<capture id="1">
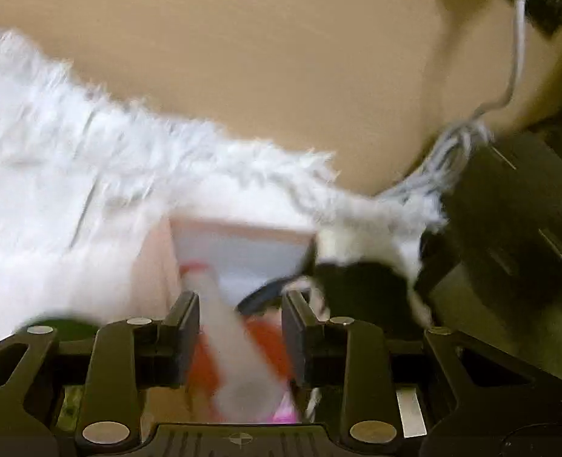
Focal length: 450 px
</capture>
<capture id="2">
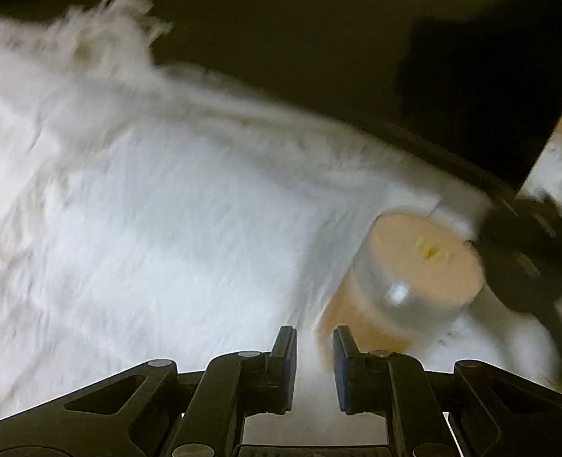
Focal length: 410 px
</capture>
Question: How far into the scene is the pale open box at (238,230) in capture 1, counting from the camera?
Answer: ~31.0 centimetres

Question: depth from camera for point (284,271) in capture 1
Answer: ~36.2 centimetres

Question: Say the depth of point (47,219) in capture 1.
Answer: ~26.6 centimetres

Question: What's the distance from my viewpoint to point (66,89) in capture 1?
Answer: ~24.0 centimetres

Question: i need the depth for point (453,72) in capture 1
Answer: ~35.7 centimetres

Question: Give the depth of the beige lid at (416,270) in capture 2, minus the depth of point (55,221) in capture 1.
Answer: -6.4 centimetres

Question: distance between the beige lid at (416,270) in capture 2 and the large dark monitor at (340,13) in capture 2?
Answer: ~22.6 centimetres

